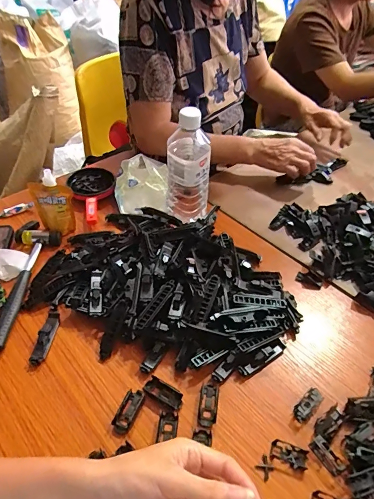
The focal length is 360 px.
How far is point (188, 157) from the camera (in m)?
0.550
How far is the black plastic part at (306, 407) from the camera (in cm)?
42.2
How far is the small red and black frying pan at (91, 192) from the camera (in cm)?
67.9
